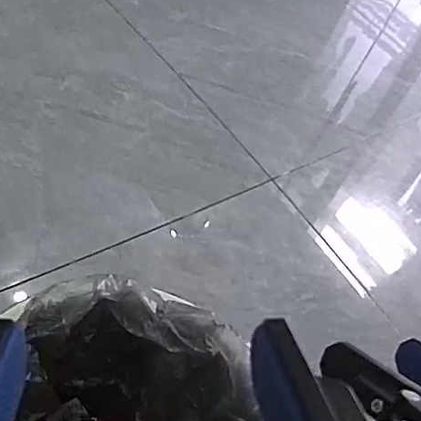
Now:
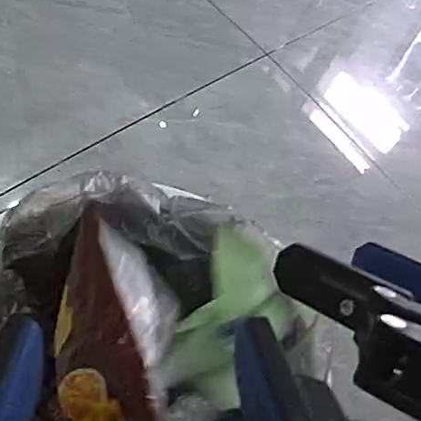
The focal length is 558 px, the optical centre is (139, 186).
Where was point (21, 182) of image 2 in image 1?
[36, 276]
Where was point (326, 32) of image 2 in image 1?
[330, 161]
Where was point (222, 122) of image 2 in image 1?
[223, 239]
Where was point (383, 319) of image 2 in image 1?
moved
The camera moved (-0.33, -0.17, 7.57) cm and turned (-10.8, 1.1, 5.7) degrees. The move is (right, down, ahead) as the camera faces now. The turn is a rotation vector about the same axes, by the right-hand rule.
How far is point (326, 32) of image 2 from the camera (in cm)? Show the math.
Same point in image 1: (330, 161)
Lens distortion: too large to triangulate
Estimated depth ≈ 93.6 cm
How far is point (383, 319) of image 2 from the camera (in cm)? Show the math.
Same point in image 1: it moved, so can't triangulate
Estimated depth ≈ 12.7 cm
